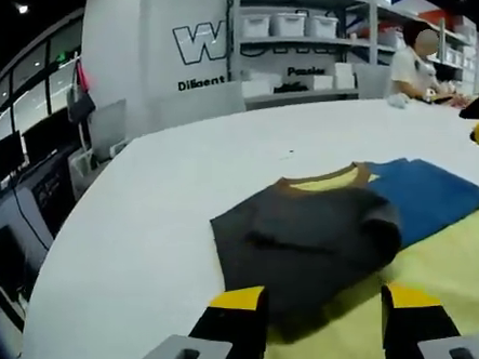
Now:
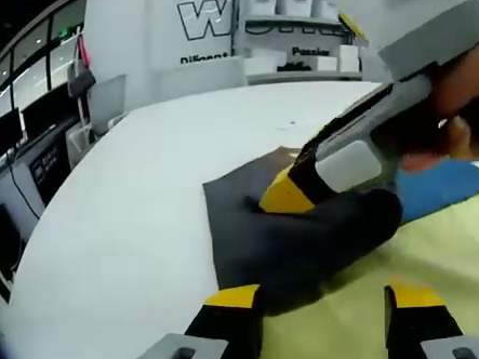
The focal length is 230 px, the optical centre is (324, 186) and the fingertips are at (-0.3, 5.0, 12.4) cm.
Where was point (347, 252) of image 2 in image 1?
[350, 272]
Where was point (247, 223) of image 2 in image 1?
[254, 250]
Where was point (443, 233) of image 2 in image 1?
[442, 253]
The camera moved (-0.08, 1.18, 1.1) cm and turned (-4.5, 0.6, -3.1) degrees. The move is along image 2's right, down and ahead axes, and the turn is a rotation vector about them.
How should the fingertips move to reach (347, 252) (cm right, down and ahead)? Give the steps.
Same point in image 1: (350, 272)
Lens distortion: small
Corrected for the turn = (350, 272) rotated by (4.5, -0.6, 3.1) degrees = (343, 253)
Disparity in x = 343 − 347 = -4 px, too small to triangulate
Depth by eye ≈ 15.1 cm
Right of the camera ≈ 1.6 cm
Down from the camera ≈ 4.5 cm
From the fingertips = (right, down, depth) − fingertips = (1.6, 4.5, 15.1) − (-0.3, 5.0, 12.4) = (1.9, -0.5, 2.7) cm
If I closed now, would that point be between the fingertips? no
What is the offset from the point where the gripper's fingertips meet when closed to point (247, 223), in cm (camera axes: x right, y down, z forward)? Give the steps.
Same point in image 1: (254, 250)
Lens distortion: too large to triangulate
Depth by eye ≈ 17.1 cm
Right of the camera ≈ -6.0 cm
Down from the camera ≈ 2.9 cm
From the fingertips = (right, down, depth) − fingertips = (-6.0, 2.9, 17.1) − (-0.3, 5.0, 12.4) = (-5.7, -2.1, 4.7) cm
If I closed now, would that point be between the fingertips? no
